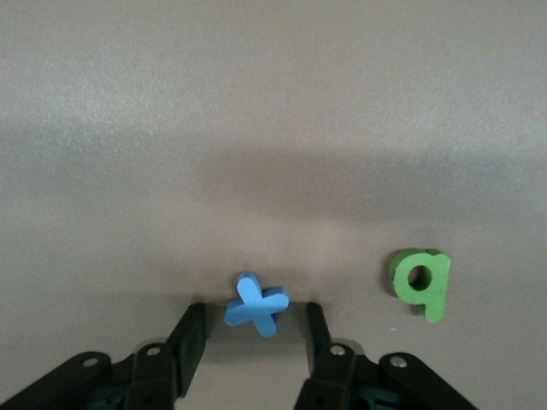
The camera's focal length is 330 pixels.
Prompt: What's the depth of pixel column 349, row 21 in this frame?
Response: About 0.13 metres.

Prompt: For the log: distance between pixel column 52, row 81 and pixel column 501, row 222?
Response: About 0.20 metres.

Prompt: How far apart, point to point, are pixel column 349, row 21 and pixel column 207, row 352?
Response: About 0.16 metres.

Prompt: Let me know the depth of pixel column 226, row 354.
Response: About 0.16 metres.

